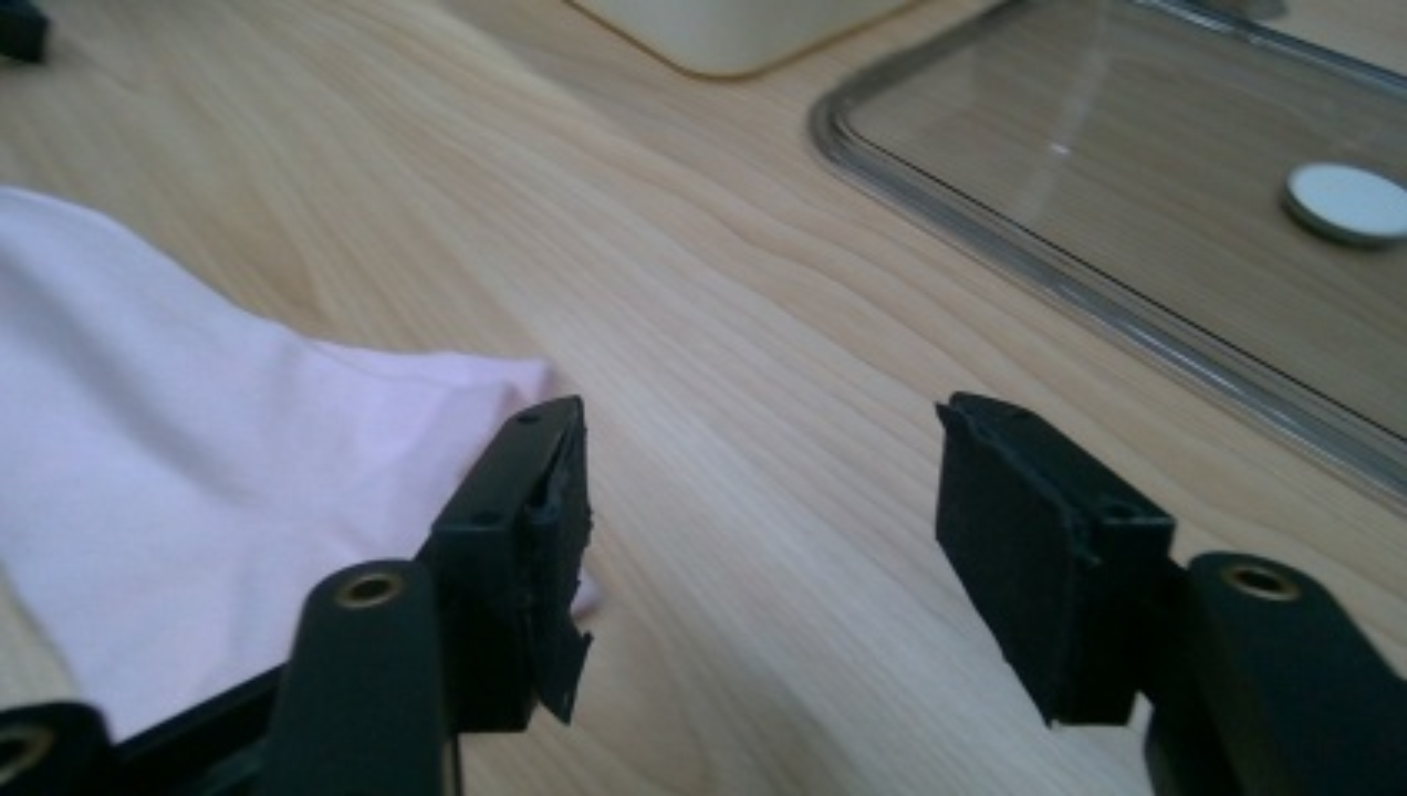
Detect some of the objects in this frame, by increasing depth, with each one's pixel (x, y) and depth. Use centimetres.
black plastic part: [1299, 701]; 6.2 cm
black plastic part: [502, 555]; 8.1 cm
black plastic part: [1063, 562]; 8.4 cm
pink cloth: [180, 465]; 16.2 cm
white round cap: [1348, 203]; 22.3 cm
clear plastic lid: [1133, 164]; 24.2 cm

